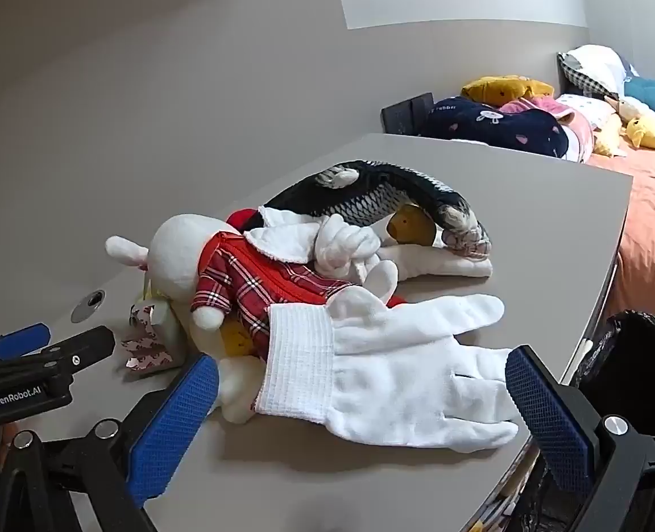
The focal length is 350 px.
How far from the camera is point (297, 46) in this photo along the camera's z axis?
504 millimetres

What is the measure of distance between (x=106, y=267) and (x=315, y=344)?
41.1 centimetres

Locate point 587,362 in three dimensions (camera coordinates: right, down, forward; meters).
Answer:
(0.216, 0.085, 0.228)

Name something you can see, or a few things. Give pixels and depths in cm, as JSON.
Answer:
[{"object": "grey fish plush", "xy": [389, 196], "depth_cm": 27.3}, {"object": "white glove", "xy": [406, 378], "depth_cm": 17.4}]

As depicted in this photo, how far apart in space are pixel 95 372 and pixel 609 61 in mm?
2276

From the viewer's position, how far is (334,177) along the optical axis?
0.26m

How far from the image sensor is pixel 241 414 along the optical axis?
0.21 metres

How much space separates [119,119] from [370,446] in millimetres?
474

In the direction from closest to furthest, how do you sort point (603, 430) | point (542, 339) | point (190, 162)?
point (603, 430)
point (542, 339)
point (190, 162)

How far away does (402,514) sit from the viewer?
142mm

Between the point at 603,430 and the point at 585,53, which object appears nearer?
the point at 603,430

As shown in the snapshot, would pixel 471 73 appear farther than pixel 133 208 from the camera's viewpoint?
Yes

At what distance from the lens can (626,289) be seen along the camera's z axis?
597mm

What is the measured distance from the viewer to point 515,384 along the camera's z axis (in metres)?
0.10

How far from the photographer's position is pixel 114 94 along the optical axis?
1.194ft

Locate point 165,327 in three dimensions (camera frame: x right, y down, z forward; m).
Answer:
(-0.123, 0.047, 0.242)

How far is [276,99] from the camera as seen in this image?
0.52 meters

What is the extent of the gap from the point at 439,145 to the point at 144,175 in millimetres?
457
